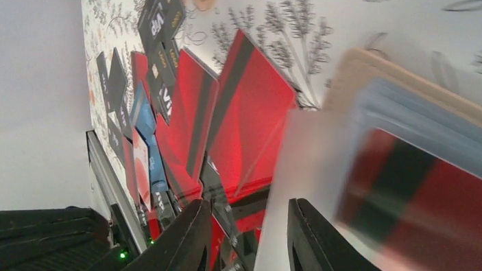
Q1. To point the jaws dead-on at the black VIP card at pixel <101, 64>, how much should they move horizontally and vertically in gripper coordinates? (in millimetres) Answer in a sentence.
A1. Aligning the claw with the black VIP card at pixel <101, 64> in the gripper's own frame takes 222 mm left and 53 mm down.

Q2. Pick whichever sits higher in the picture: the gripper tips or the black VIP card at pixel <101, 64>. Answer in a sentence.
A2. In the picture, the black VIP card at pixel <101, 64> appears higher than the gripper tips.

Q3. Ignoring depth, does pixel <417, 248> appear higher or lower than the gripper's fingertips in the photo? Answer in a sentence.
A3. Pixel <417, 248> is lower in the photo.

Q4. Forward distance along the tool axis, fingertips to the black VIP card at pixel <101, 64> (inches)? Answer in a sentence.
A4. Along the tool axis, the black VIP card at pixel <101, 64> sits beyond the tool tip by 13.1 in.

